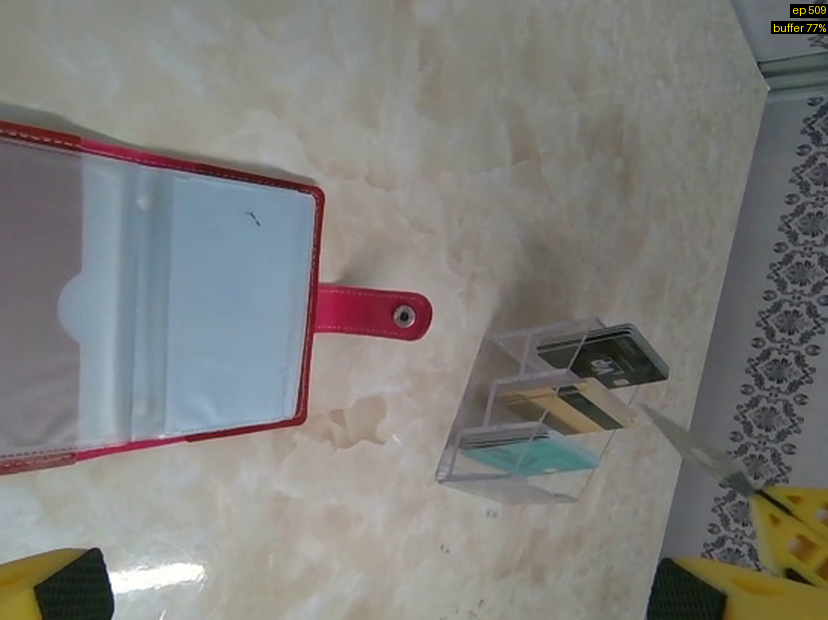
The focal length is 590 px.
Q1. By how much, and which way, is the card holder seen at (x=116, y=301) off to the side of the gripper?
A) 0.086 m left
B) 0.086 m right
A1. A)

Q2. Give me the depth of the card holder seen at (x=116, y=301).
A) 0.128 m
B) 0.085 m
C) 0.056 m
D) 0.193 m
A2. D)

